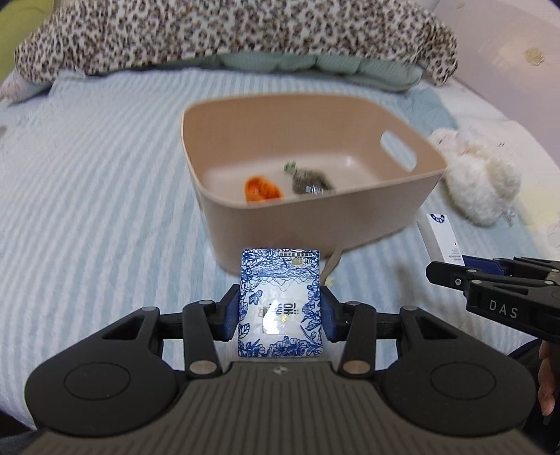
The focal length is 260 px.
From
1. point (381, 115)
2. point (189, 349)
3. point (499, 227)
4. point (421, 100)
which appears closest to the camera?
point (189, 349)

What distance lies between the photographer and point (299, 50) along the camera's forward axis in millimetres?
614

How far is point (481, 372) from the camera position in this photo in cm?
4.6

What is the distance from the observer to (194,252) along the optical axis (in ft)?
0.899

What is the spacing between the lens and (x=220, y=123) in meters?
0.314

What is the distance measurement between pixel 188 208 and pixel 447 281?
0.291m

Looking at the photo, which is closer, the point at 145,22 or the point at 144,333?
the point at 144,333

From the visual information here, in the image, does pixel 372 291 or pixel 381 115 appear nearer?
pixel 372 291

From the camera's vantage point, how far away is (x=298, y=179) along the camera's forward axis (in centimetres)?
35.6

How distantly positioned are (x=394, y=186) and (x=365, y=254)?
0.368ft

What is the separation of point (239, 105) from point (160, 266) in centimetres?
22.0

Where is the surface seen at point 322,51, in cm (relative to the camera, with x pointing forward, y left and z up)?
(61.8, -11.8, 50.4)

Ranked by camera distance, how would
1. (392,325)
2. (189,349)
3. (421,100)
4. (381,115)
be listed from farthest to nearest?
(421,100) → (381,115) → (392,325) → (189,349)

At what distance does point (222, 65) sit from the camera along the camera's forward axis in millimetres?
676

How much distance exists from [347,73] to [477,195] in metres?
0.631

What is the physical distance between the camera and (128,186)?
31.6 centimetres

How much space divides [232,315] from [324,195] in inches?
4.62

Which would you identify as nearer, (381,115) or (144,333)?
(144,333)

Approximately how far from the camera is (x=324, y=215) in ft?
0.707

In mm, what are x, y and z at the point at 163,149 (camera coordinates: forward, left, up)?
(376, 188, 126)

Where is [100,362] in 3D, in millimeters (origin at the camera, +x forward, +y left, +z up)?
(52, 49, -37)

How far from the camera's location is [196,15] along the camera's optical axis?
498 millimetres

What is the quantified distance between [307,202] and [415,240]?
0.229 meters
